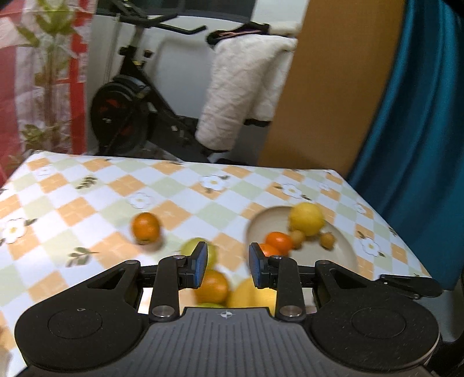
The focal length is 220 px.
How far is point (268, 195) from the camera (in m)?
0.443
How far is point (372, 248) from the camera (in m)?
0.368
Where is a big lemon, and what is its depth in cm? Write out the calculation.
Position in the image: (305, 217)
Edges: (301, 231), (313, 203)
Size in pixels = sqrt((313 - 301)^2 + (231 - 203)^2) = 30 px
Actual size: about 4.9 cm
Distance = focal length * actual size / size in pixels = 220 * 4.9 / 30 = 35.9 cm
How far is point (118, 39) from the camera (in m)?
1.060
